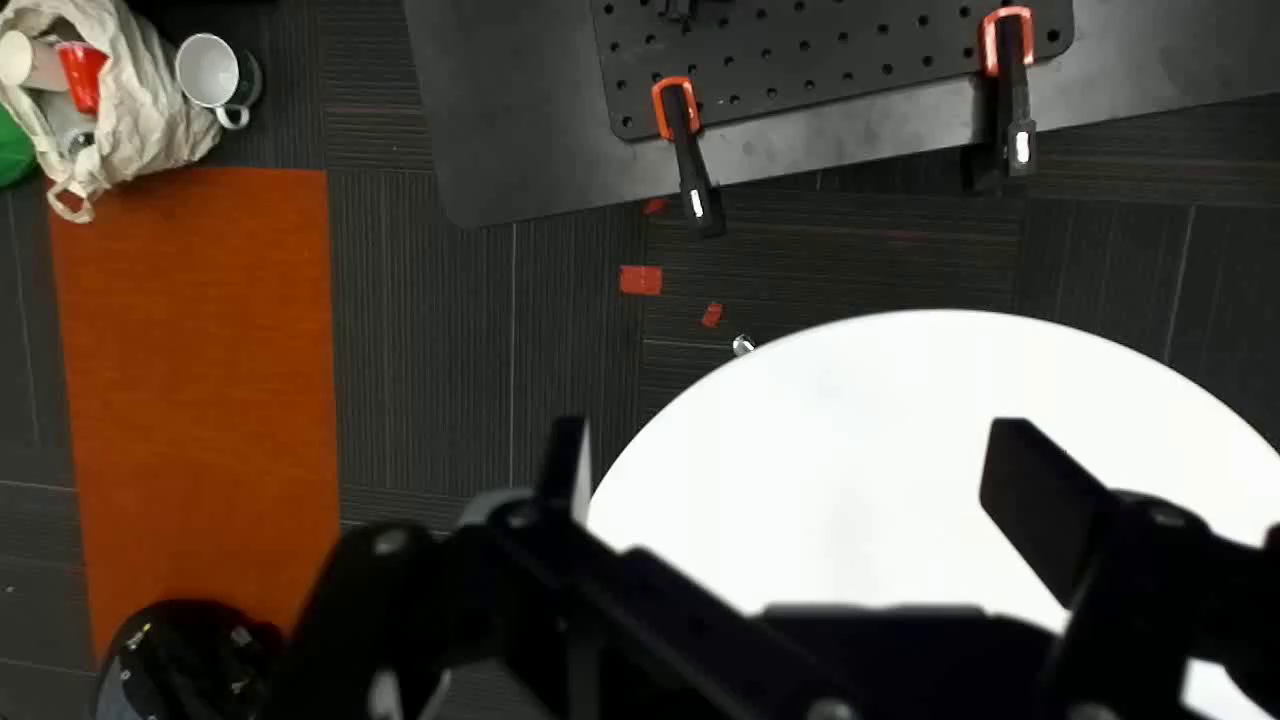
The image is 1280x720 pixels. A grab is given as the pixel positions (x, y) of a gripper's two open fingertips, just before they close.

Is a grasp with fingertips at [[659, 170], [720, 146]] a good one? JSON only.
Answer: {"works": true}

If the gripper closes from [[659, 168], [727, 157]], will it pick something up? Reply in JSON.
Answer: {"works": true}

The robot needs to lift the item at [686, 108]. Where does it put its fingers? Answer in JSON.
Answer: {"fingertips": [[663, 163], [713, 143]]}

